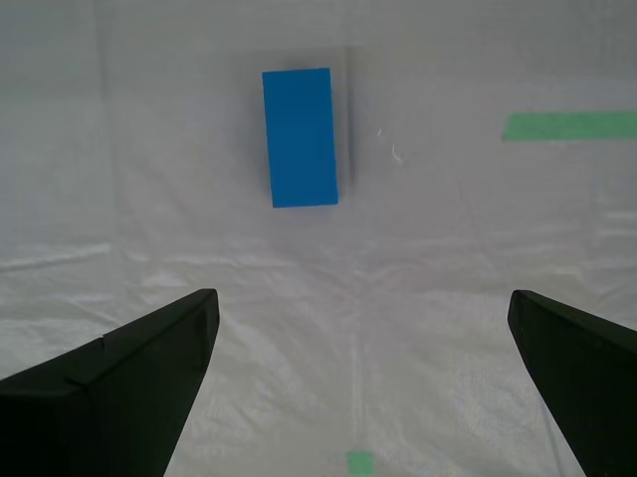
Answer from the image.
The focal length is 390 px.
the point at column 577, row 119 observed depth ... 26 cm
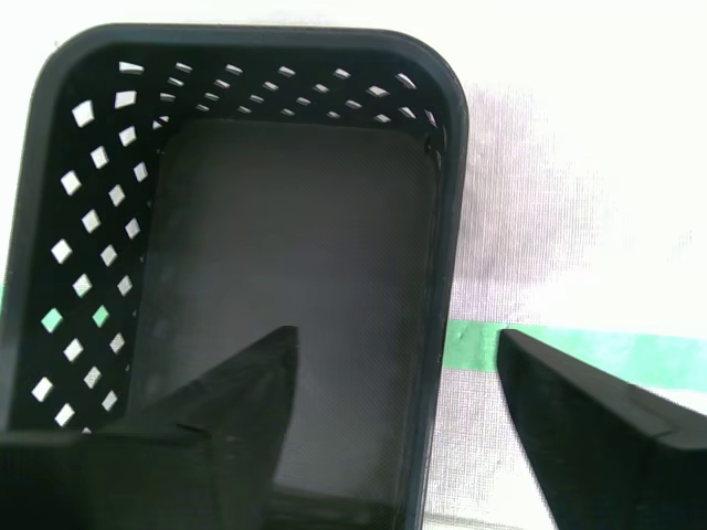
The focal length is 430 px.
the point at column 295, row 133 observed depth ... 18 cm
